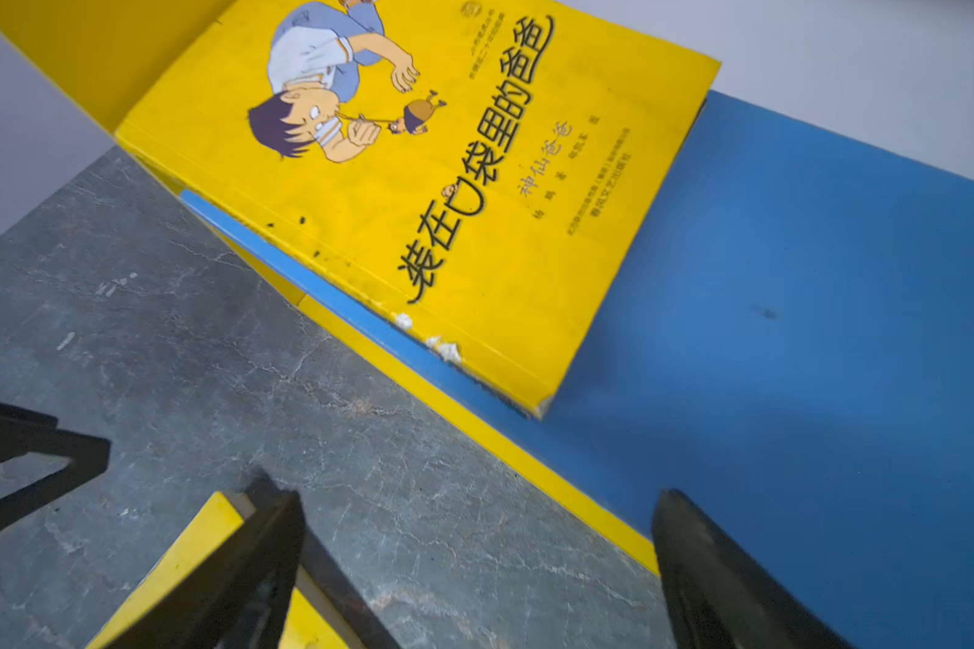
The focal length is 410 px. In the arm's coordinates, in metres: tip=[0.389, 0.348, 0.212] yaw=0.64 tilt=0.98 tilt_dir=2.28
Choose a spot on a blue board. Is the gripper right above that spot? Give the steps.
Blue board: pixel (815, 366)
Going straight down, the gripper lands at: (501, 521)
Gap right in the image ~ 0.125 m
Gap up in the image ~ 0.045 m
Image right, in the arm's axes = (cos(yaw), sin(yaw)) = (cos(0.64), sin(0.64)) = (0.802, 0.597)
Image up, in the arm's axes = (-sin(yaw), cos(yaw)) = (-0.597, 0.802)
Move = gap right * image right + gap up * image up = 0.125 * (0.802, 0.597) + 0.045 * (-0.597, 0.802) = (0.073, 0.111) m
New position = tip + move = (0.389, 0.348) + (0.073, 0.111) = (0.462, 0.459) m
Length of the move = sqrt(0.073**2 + 0.111**2) = 0.133 m
Lined up (within 0.02 m)? 0.133 >= 0.02, so no
